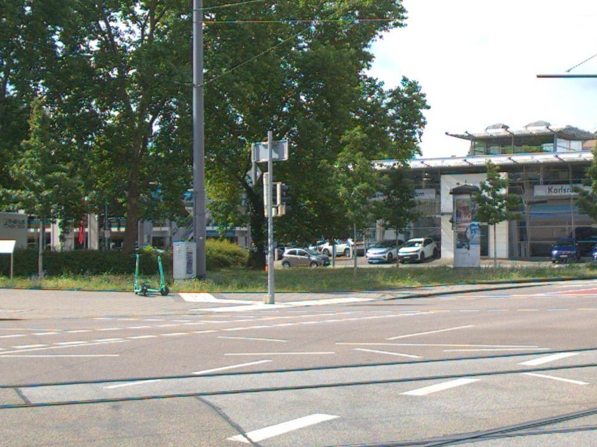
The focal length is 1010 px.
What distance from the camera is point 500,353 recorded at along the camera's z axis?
540 inches

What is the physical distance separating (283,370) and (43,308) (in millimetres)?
15303

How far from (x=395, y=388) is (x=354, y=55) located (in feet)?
131

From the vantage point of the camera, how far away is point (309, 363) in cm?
1294

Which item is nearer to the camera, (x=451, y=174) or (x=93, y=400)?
(x=93, y=400)

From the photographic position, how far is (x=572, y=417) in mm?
8620

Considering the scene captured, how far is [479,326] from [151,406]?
30.6ft

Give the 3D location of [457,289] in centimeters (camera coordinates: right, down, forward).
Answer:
(531, 210, 3340)

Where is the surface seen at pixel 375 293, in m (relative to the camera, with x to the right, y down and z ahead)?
(2.42, 2.12, 31.66)

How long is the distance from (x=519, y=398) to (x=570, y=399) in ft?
1.57

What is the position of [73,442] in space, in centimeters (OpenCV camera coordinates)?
(-173, 162, 789)

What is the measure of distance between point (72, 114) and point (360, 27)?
58.8 feet

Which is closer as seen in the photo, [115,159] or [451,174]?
[115,159]

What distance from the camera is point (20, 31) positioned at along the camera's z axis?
4130 centimetres

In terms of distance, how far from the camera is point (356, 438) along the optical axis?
7.83 meters

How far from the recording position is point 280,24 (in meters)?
46.1

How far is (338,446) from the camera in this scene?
24.7 feet

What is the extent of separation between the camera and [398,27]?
184 feet

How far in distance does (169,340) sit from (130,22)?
32.5 m

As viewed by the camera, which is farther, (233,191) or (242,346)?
(233,191)

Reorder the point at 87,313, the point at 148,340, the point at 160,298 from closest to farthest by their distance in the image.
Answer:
the point at 148,340, the point at 87,313, the point at 160,298

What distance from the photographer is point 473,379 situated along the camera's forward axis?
10983 mm

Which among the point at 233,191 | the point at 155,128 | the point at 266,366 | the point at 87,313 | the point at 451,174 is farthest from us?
the point at 451,174
